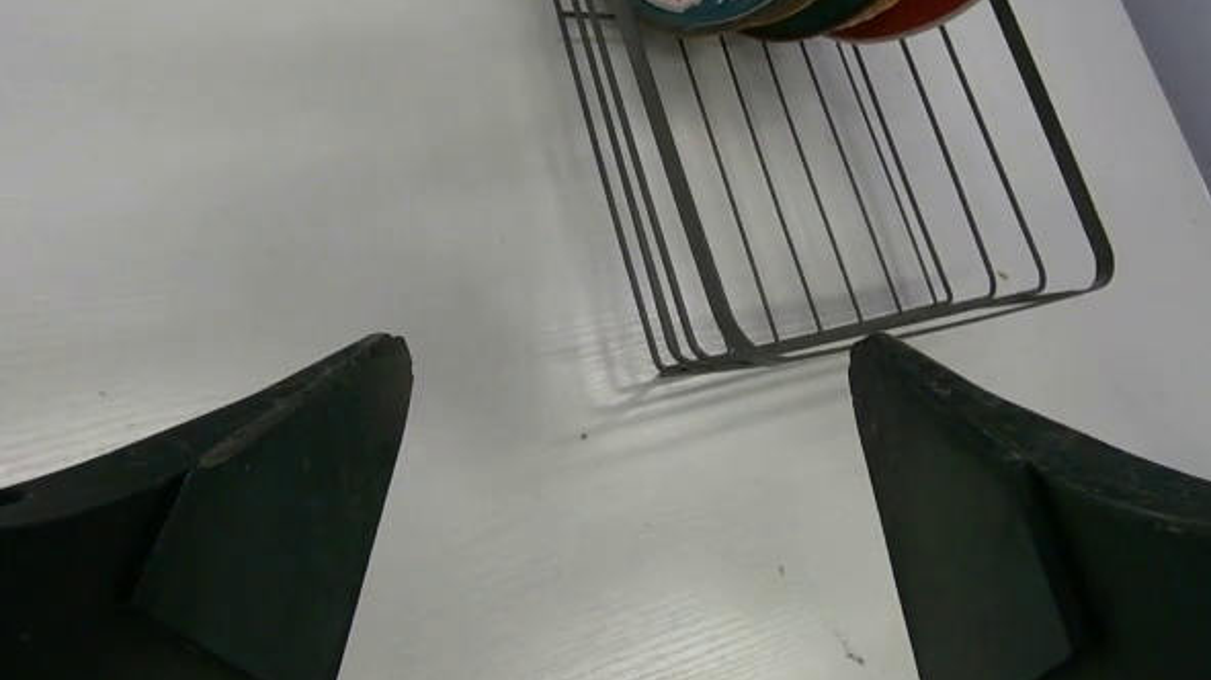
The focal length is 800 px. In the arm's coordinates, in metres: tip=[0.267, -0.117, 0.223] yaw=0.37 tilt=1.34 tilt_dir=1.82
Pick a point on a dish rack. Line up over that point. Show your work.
Dish rack: pixel (816, 193)
Going straight down, the gripper lands at: (414, 490)
Error right in the image ≈ 0.213 m
Error up in the image ≈ 0.182 m
Image right, in the arm's axes = (cos(yaw), sin(yaw)) = (cos(0.37), sin(0.37)) = (0.932, 0.362)
Image up, in the arm's axes = (-sin(yaw), cos(yaw)) = (-0.362, 0.932)
Move = error right · image right + error up · image up = 0.213 · (0.932, 0.362) + 0.182 · (-0.362, 0.932) = (0.133, 0.247) m
Target = tip + move = (0.267, -0.117) + (0.133, 0.247) = (0.400, 0.130) m
Distance to move = √(0.133² + 0.247²) = 0.281 m
Already lined up (within 0.02 m)? 0.281 ≥ 0.02, so no
